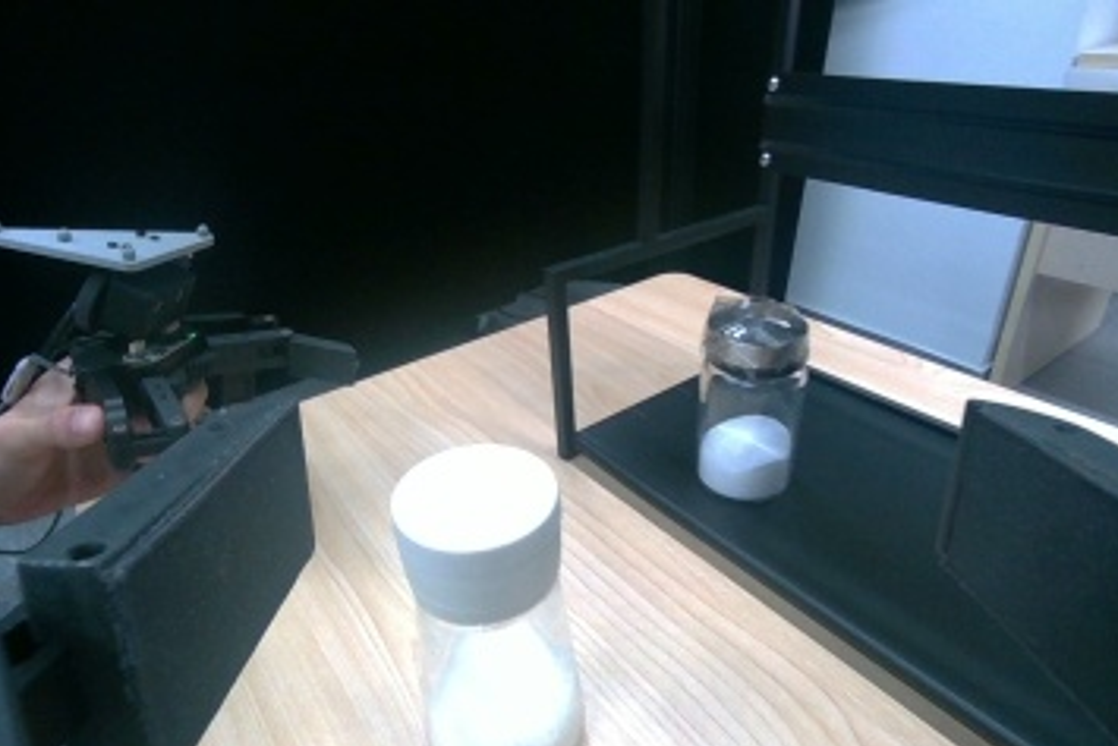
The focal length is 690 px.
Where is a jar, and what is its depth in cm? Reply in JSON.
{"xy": [757, 335], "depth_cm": 39.5}
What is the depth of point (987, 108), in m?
0.345
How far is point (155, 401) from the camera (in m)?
0.344
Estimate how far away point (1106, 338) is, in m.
1.978
